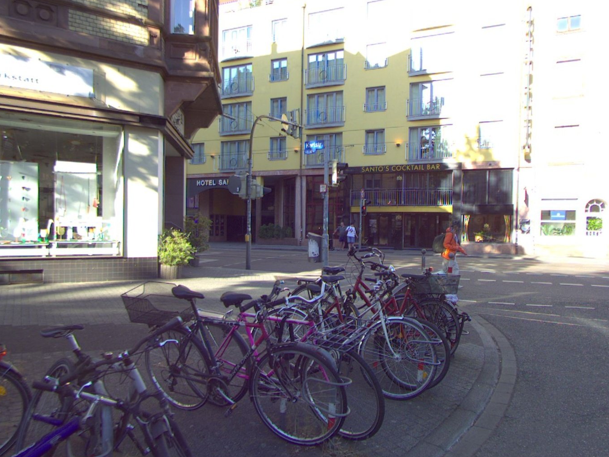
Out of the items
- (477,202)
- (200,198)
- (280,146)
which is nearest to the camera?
(477,202)

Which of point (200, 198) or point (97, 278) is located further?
point (200, 198)

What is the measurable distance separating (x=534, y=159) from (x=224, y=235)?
25.2 meters

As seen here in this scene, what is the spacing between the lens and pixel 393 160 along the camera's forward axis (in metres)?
29.0

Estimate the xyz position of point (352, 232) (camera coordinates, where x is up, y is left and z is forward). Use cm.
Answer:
(-25, -296, 2828)

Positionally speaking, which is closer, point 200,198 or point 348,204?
point 348,204

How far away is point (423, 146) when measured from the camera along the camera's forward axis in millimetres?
28042

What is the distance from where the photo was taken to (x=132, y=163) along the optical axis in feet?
31.1

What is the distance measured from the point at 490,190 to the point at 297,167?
41.4 feet

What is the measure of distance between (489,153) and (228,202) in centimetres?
2270

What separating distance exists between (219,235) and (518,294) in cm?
3186

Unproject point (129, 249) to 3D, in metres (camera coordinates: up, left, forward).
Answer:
(-0.43, 3.77, 9.43)

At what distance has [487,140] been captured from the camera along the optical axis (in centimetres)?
2721

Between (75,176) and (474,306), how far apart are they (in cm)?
860

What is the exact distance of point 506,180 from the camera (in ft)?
88.6

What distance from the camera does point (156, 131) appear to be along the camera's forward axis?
9.75 m

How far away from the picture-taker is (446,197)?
28.2 m

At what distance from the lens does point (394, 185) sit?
2851 centimetres

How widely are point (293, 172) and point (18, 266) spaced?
24.3 meters

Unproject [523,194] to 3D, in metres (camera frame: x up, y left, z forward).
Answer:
(1.91, -12.63, 26.39)

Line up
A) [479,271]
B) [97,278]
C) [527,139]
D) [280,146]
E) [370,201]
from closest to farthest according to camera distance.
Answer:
[97,278] → [479,271] → [527,139] → [370,201] → [280,146]

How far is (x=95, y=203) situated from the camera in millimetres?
9541

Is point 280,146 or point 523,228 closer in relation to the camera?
point 523,228
